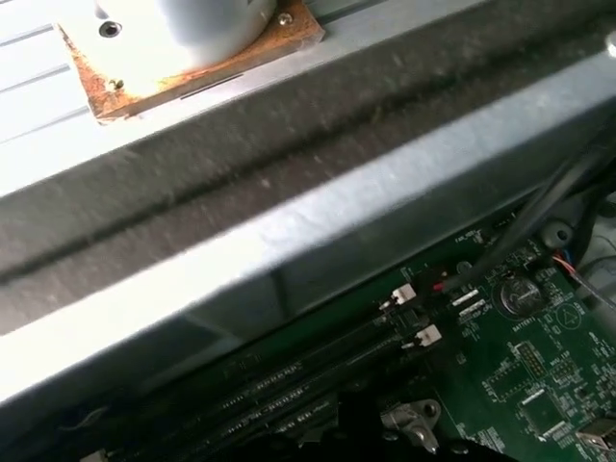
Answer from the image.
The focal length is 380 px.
Q1. From this vantage point, how far off is the surface at x=587, y=16?
(1) 18 cm
(2) 5 cm
(3) 9 cm
(4) 33 cm
A1. (2) 5 cm

Q2. The surface at x=587, y=16 from the surface at x=118, y=77, distance?
(1) 48 cm
(2) 91 cm
(3) 26 cm
A2. (3) 26 cm

Q3. Need depth of the surface at x=321, y=380 from the camera.
(1) 8 cm
(2) 17 cm
A3. (2) 17 cm

Q4. which is nearer, the surface at x=138, y=50 or the surface at x=92, y=346
(1) the surface at x=138, y=50
(2) the surface at x=92, y=346
A4. (2) the surface at x=92, y=346

Q5. What's the distance from my viewpoint to the surface at x=118, y=77?
(1) 24 cm
(2) 11 cm
A5. (1) 24 cm

Q6. Work out how far the surface at x=253, y=80 is from the camera's viewpoint.
(1) 43 cm
(2) 25 cm
(3) 74 cm
(4) 15 cm
A6. (2) 25 cm

Q7. Where along the depth axis is the surface at x=460, y=16, counting from the camera?
(1) 3 cm
(2) 8 cm
(3) 5 cm
A7. (3) 5 cm

